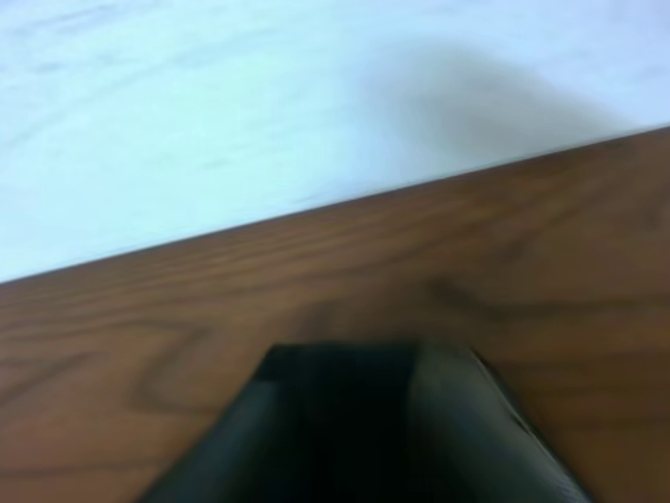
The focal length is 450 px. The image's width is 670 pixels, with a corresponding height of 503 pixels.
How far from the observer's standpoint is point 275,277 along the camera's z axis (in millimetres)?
264

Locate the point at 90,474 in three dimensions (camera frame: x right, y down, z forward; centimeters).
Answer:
(-12.4, 11.3, 23.2)

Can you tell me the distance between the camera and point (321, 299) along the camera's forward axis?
0.251m

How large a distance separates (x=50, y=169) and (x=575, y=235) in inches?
10.74

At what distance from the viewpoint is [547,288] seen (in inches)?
8.81

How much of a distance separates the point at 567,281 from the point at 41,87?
0.843 feet

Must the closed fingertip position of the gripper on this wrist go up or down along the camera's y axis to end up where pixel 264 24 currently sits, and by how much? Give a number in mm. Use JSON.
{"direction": "up", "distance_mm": 125}

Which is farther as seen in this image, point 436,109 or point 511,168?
point 511,168

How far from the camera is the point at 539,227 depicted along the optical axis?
24.2cm

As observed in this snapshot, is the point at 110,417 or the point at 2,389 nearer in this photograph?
the point at 110,417

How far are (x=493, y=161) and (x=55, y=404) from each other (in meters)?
0.286

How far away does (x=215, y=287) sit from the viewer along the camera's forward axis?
27.0 cm

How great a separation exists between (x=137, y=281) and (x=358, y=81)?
182mm

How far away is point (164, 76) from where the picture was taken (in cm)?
19.5

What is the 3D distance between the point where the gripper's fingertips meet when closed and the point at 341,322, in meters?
0.146

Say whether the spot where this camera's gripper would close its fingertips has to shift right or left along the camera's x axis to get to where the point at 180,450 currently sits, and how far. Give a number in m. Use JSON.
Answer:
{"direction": "left", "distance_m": 0.080}

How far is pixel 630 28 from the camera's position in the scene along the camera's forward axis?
20.1 centimetres

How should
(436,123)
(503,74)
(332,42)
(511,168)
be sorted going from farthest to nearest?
(511,168), (436,123), (503,74), (332,42)

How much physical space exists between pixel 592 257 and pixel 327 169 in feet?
0.483

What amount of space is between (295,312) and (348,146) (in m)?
0.095

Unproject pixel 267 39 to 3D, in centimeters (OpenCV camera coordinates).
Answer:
(-2.8, -8.7, 18.7)

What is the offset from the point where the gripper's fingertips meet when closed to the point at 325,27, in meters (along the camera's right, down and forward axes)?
(-0.007, -0.126, 0.090)

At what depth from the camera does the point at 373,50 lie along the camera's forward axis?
0.197m

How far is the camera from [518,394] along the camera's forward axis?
203 millimetres

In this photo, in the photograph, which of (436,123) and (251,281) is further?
(251,281)

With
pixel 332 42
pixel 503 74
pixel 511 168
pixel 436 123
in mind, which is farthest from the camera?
pixel 511 168

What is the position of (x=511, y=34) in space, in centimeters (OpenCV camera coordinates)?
(7.8, -9.6, 19.7)
